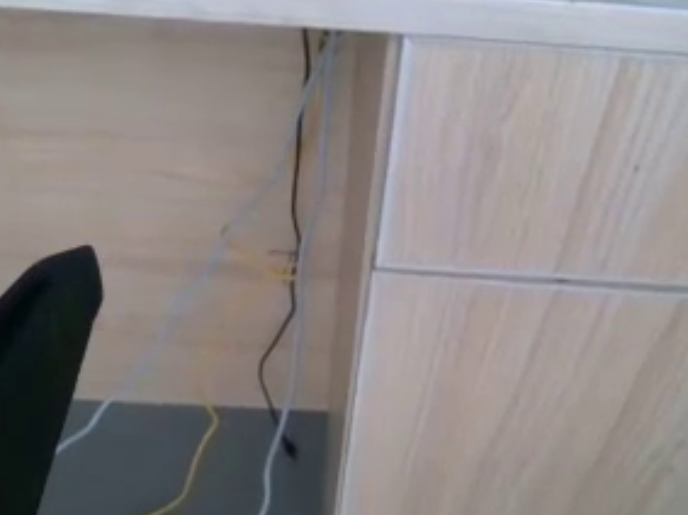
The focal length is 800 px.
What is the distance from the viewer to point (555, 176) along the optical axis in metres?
0.371

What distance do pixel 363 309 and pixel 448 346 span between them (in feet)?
0.176

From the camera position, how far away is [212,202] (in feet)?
3.460

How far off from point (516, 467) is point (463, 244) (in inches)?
8.24

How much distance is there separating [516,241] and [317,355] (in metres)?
0.868

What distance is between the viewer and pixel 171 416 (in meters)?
1.318

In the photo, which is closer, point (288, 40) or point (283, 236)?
point (288, 40)

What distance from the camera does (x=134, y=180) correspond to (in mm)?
1041

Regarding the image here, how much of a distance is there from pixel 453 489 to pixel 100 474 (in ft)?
2.746

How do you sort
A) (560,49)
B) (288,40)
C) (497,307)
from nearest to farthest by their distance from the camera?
1. (560,49)
2. (497,307)
3. (288,40)

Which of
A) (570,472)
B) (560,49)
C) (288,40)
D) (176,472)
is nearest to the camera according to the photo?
(560,49)

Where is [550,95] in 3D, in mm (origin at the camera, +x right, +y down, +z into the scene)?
(85, -66, 343)

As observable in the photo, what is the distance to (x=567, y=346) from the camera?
0.451 meters

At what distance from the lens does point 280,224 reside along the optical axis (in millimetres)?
1071

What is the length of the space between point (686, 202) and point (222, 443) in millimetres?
1020

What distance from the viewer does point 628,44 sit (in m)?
0.325

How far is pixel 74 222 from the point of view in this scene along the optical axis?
3.585 ft

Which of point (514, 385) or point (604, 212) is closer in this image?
point (604, 212)

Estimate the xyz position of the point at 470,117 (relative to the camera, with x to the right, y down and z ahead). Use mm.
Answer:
(53, -58, 352)

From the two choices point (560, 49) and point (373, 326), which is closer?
point (560, 49)

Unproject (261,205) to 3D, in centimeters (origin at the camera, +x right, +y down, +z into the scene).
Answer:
(-10.5, -6.3, 105.1)

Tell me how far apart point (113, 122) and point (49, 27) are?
0.126m

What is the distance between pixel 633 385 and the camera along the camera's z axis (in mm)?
474
